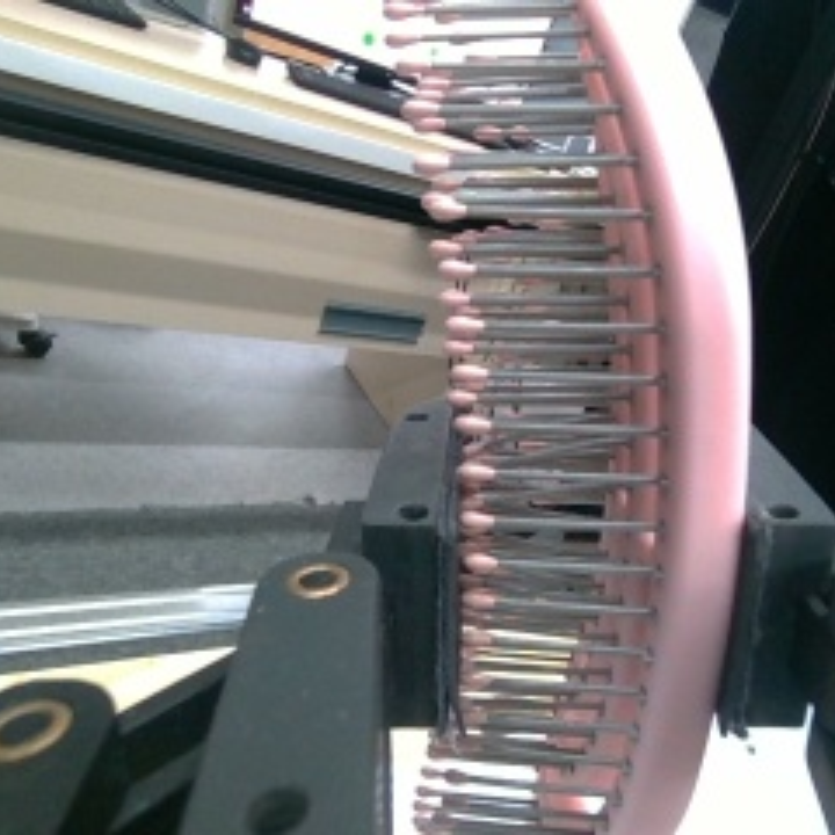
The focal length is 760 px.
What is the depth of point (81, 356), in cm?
170.6
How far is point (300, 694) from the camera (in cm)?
6.1
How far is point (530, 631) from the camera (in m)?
0.095
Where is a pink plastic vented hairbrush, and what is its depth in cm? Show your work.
Pixel: (600, 300)
Edges: (455, 420), (747, 409)
Size in the image = sqrt((747 - 455)^2 + (420 - 409)^2) = 292 px
True size: about 3.6 cm
Distance = focal length * true size / size in the image = 760 * 3.6 / 292 = 9.4 cm
